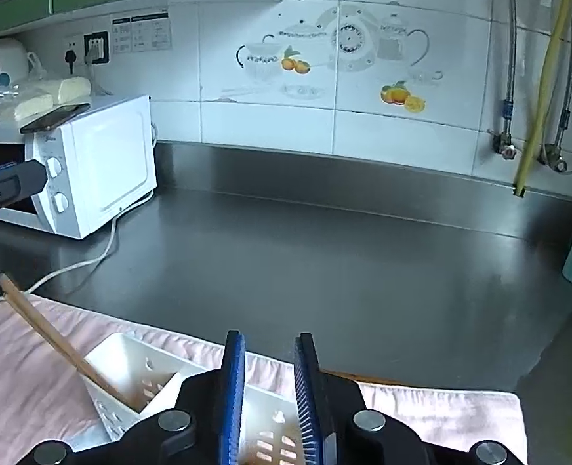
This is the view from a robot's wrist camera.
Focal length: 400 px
### What is the distance between the camera and point x=442, y=46?
29.7 in

### How far does the camera sit from the caddy @ x=134, y=368?
13.1 in

### I'm trying to figure out if point x=407, y=27 or the long wooden stick @ x=49, y=329 is closer to the camera. Which?
the long wooden stick @ x=49, y=329

### Where along the depth axis is point x=169, y=343, counting from the camera?
20.2 in

### I want to know how far point x=124, y=121 is from the camera.
32.1 in

### Tell me if point x=425, y=239 is nearer to the camera than 51 in. Write 1 for yes and 0 for no.
1

### closest to cam between point x=511, y=223 and point x=537, y=101?
point x=537, y=101

### How far from the caddy @ x=134, y=368 is point x=511, y=223?
34.3 in

